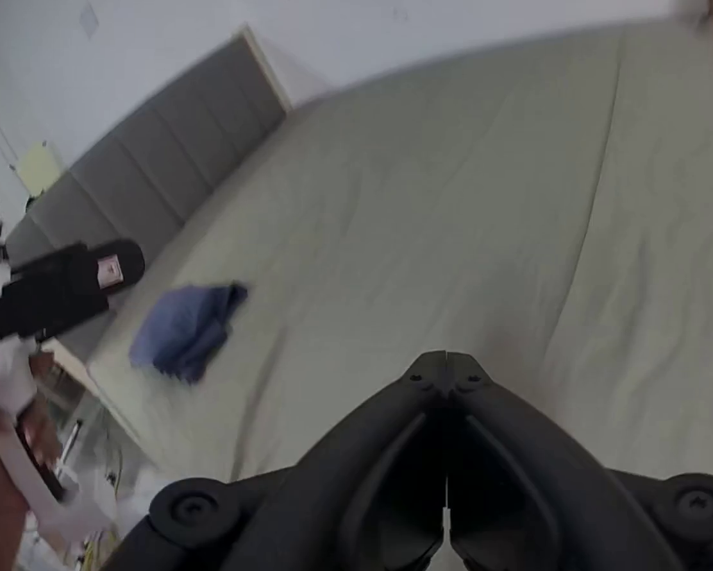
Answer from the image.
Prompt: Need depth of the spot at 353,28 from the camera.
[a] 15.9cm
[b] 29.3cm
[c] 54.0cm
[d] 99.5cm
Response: [d]

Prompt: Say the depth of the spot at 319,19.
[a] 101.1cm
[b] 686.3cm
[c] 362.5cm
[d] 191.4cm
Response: [a]

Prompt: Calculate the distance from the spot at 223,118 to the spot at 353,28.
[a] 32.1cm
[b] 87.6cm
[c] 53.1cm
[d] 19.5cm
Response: [c]

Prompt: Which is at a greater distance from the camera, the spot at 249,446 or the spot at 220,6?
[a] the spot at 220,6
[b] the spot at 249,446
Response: [a]

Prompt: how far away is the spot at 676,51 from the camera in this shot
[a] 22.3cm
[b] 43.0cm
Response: [b]

